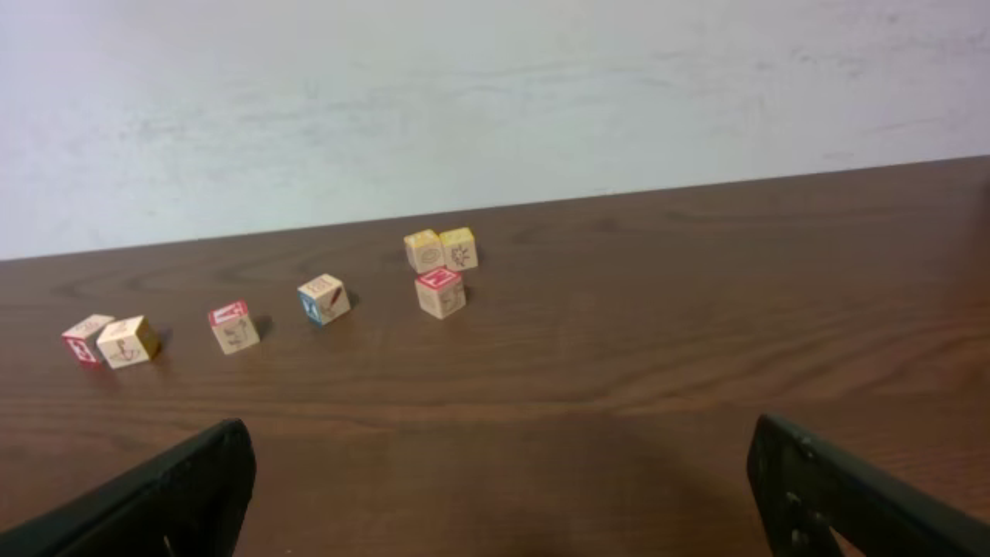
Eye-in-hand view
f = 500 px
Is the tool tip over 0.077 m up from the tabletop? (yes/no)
yes
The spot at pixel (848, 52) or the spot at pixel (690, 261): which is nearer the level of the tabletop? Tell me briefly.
The spot at pixel (690, 261) is lower.
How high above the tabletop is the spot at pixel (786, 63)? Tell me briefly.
Its height is 0.125 m.
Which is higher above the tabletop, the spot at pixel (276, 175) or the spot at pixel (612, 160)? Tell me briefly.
It's the spot at pixel (276, 175).
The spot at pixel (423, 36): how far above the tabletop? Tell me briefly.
Its height is 0.197 m.
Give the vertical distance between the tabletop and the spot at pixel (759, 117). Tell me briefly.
It's 0.071 m up.
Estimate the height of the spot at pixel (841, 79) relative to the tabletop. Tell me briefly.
Its height is 0.102 m.
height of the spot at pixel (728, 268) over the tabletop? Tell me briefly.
It's 0.000 m up.
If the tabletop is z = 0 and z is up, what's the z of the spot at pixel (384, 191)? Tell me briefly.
It's 0.034 m up.
